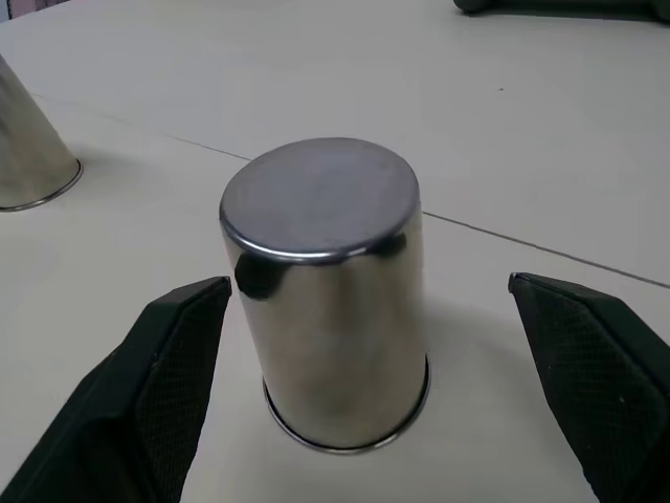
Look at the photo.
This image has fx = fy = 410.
For my depth test, please say which of the spot at 282,447 and the spot at 135,147 is the farther object. Reply in plain English.
Looking at the spot at 282,447 and the spot at 135,147, the one further back is the spot at 135,147.
I'd like the distance from the camera to the spot at 642,298. In mm, please. Reply in plain English.
Relative to the camera, the spot at 642,298 sits at a depth of 159 millimeters.
Could you tell me how far apart the spot at 333,446 and the spot at 272,326 really are in mm? Reply in plain English.
The real-world distance between the spot at 333,446 and the spot at 272,326 is approximately 51 millimeters.
